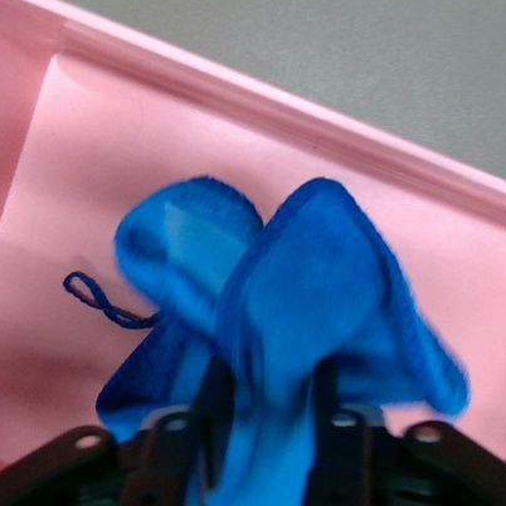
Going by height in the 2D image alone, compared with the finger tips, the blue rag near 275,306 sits higher.
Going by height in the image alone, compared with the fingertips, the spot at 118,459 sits lower.
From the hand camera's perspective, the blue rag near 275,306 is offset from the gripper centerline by 3.0 cm up.
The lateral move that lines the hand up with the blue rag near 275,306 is 0.2 cm to the right.
